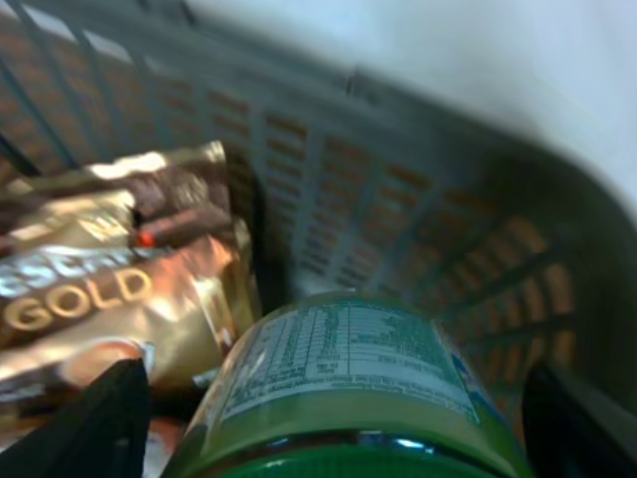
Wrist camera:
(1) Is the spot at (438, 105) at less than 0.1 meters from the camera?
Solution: Nope
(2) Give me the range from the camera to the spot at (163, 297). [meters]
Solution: Depth: 0.290 meters.
